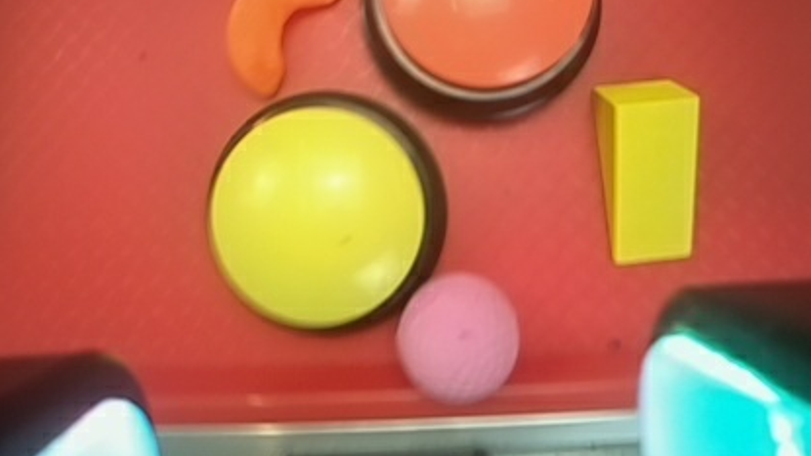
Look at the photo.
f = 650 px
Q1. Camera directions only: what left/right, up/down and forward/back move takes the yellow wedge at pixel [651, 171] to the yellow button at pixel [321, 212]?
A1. left 11.6 cm; down 1.3 cm; back 2.3 cm

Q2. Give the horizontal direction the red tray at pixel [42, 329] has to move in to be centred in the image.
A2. right

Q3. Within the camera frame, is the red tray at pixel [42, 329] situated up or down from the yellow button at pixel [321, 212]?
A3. down

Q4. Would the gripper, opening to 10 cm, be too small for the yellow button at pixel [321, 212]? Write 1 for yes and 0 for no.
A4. 0

